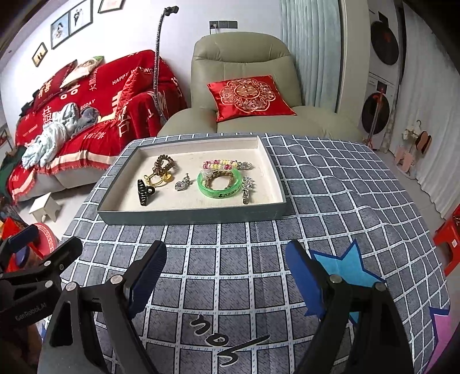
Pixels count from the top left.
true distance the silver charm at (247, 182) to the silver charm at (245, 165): 6 centimeters
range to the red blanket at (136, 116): 75 centimeters
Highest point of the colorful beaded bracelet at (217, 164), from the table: 3 centimeters
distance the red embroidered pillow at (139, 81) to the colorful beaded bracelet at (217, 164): 95 centimeters
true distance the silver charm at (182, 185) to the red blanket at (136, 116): 69 centimeters
